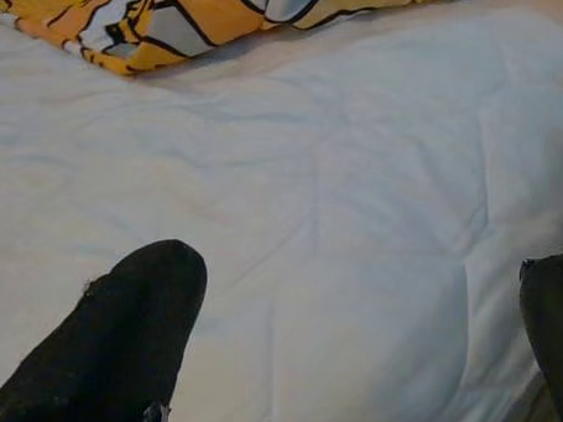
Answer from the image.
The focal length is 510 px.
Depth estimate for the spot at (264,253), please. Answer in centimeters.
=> around 33.5 cm
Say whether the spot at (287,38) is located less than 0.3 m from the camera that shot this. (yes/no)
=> no
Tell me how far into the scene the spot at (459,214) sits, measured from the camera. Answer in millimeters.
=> around 322 mm
